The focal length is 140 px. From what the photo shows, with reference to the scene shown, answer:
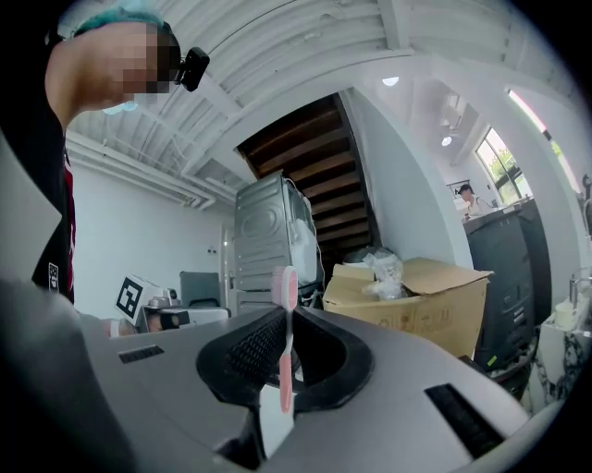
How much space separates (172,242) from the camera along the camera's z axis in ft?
5.463

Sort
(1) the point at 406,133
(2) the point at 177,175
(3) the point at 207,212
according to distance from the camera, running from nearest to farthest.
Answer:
(1) the point at 406,133, (2) the point at 177,175, (3) the point at 207,212

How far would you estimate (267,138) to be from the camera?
4.663 ft

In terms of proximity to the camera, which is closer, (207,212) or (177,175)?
(177,175)

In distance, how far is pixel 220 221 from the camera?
2.543 m

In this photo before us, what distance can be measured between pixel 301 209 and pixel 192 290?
1.807 m

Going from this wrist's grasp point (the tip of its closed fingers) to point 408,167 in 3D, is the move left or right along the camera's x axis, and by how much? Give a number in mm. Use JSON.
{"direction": "right", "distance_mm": 683}

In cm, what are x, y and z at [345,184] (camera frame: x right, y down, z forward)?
(63.6, -65.3, 164.5)

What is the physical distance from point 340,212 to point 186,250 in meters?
2.445

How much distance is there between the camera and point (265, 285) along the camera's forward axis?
845 millimetres

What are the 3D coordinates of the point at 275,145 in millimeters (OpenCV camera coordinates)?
(-232, -1062, 1461)

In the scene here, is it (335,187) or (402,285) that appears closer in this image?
(402,285)

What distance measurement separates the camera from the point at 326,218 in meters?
2.139

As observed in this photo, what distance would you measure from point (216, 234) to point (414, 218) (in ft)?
9.171

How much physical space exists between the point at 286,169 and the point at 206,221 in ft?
5.553

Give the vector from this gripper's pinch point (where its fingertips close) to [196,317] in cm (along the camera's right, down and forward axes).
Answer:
(-13.6, 6.5, 5.4)

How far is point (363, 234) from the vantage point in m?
2.199

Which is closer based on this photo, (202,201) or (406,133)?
(406,133)

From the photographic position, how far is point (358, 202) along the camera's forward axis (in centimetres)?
179.3

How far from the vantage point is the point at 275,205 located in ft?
3.063

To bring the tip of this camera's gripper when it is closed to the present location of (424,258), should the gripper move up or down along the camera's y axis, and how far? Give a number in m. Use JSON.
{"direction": "down", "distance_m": 0.078}

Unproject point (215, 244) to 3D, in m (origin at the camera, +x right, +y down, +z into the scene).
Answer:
(-1.446, 0.152, 2.329)

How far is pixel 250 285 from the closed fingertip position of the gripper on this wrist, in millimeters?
891

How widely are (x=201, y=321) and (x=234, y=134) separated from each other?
1644 millimetres

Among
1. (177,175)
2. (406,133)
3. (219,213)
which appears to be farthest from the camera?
(219,213)

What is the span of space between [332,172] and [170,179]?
7.114 feet

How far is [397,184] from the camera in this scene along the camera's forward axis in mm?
896
